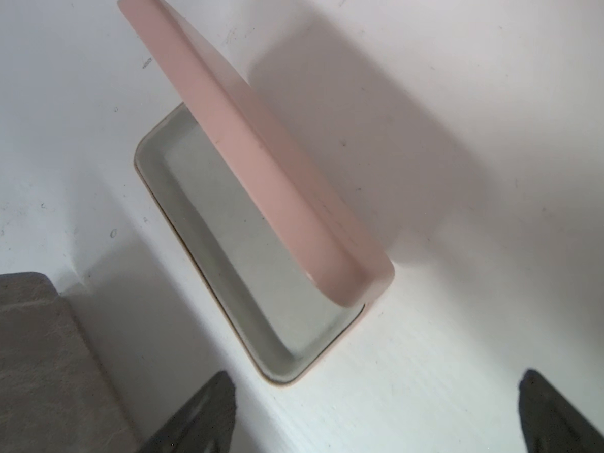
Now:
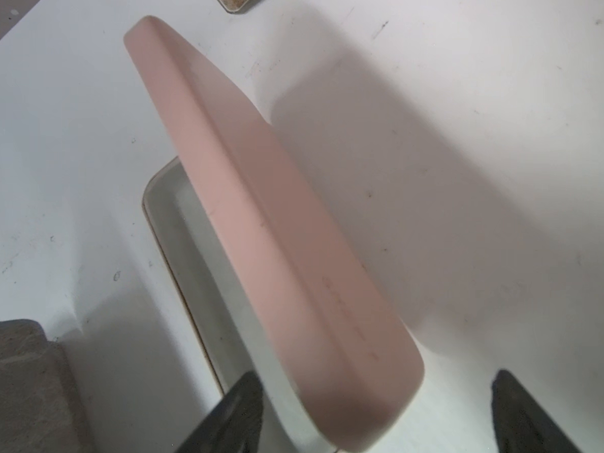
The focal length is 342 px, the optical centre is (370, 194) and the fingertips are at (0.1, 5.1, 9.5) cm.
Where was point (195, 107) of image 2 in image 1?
[196, 59]
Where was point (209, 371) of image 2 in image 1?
[213, 302]
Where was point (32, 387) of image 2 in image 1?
[50, 325]
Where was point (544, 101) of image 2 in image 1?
[488, 56]
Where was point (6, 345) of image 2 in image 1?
[20, 292]
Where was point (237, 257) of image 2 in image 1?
[244, 171]
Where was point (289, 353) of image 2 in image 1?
[300, 247]
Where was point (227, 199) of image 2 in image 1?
[232, 128]
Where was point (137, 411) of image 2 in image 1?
[147, 345]
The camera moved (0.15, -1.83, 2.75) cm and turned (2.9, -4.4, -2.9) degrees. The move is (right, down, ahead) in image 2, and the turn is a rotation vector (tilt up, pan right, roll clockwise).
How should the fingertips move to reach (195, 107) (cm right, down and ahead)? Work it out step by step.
Match in image 1: (196, 59)
Lens distortion: small
Without the rotation = (196, 59) rotated by (-2.9, 4.4, 2.9) degrees = (237, 75)
Disparity in x = 237 - 195 = 42 px
Pixels from centre = 237 - 370 = -133 px
Depth = (focal length * move right - pixels from centre * move ahead) / disparity = (342 * 0.15 - (-133) * 2.75) / 42 = (51.3 - (-365.75)) / 42 = 417.05 / 42 = 9.9 cm
Right of the camera: about -5.1 cm
Down from the camera: about -2.3 cm
From the fingertips = (right, down, depth) - fingertips = (-5.1, -2.3, 9.9) - (0.1, 5.1, 9.5) = (-5.2, -7.4, 0.4) cm
Would closing now pinch that exact spot? no
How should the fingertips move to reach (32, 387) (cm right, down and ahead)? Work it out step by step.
Match in image 1: (50, 325)
Lens distortion: small
Without the rotation = (50, 325) rotated by (-2.9, 4.4, 2.9) degrees = (85, 321)
Disparity in y = 321 - 387 = -66 px
Pixels from centre = 321 - 194 = 127 px
Depth = (focal length * move down - pixels from centre * move ahead) / disparity = (342 * (-1.83) - 127 * 2.75) / (-66) = (-625.86 - 349.25) / (-66) = -975.11 / (-66) = 14.8 cm
Right of the camera: about -14.7 cm
Down from the camera: about 7.8 cm
From the fingertips = (right, down, depth) - fingertips = (-14.7, 7.8, 14.8) - (0.1, 5.1, 9.5) = (-14.8, 2.7, 5.3) cm
Would closing now pinch that exact spot? no
